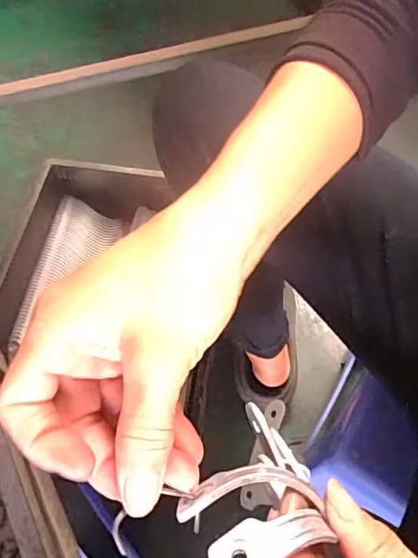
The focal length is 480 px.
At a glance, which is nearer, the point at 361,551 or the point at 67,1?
the point at 361,551

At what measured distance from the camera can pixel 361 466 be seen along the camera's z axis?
0.45 metres

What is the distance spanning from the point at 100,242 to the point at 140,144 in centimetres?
40.9

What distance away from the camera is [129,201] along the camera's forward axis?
70.5 centimetres

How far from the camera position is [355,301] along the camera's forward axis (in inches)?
16.41

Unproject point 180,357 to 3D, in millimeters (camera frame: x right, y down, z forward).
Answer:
(-10, 26, 169)

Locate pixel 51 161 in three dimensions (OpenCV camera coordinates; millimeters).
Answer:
(-215, -164, 636)

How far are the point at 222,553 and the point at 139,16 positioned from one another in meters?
1.40

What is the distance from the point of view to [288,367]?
0.69 m

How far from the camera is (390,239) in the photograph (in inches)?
15.08

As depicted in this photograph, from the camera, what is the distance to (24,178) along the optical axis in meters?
0.93

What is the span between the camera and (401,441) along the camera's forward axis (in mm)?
448

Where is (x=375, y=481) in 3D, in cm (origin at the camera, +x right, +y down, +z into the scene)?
(14.7, 17.5, 44.2)

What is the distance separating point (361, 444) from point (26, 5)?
1.28 metres

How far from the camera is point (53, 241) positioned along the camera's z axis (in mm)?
656

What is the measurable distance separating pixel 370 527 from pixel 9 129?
1.02 m

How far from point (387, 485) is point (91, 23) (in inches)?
51.55

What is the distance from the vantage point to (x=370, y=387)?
1.555 ft
